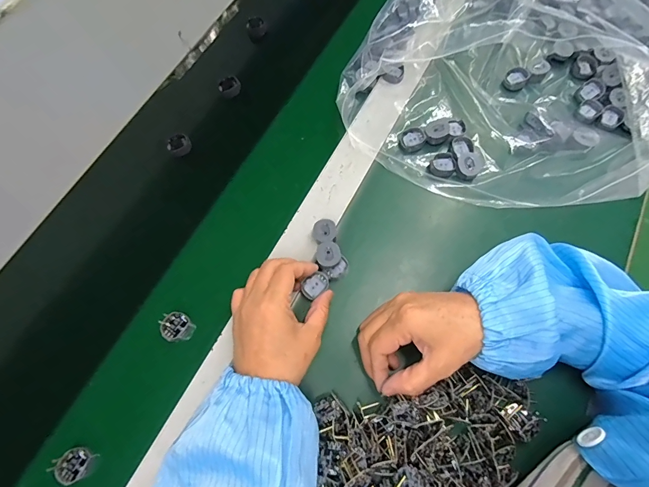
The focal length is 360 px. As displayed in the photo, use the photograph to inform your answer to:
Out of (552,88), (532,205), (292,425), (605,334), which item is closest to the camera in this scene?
(292,425)

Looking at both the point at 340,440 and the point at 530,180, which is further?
the point at 530,180

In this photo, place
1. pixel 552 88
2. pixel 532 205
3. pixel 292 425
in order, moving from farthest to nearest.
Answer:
pixel 552 88
pixel 532 205
pixel 292 425

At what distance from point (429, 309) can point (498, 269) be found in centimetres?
7.5

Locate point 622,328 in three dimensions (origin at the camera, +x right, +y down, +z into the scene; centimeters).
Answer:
(24.6, 7.1, 29.9)

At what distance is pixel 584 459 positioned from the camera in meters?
0.261

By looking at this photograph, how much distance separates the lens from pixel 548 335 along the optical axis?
0.278m

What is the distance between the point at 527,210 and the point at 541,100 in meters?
0.153

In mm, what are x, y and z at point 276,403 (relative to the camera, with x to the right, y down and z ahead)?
(-37, 124, 279)

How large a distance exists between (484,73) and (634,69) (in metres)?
0.169

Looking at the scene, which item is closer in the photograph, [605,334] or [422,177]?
[605,334]

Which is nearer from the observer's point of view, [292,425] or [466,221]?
[292,425]

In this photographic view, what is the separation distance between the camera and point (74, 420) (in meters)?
0.363

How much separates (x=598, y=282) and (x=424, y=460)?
214 mm

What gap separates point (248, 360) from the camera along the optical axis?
0.303 meters

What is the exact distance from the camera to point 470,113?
1.446ft

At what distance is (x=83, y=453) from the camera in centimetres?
34.0

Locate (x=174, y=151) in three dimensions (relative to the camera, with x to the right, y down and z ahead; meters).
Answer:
(-0.187, -0.116, 0.452)

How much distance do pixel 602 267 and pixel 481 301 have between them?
176 mm

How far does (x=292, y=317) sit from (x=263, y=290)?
0.116 ft

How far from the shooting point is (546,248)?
1.104 feet

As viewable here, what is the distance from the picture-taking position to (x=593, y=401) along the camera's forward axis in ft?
1.129

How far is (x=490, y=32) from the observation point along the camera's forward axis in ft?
1.560
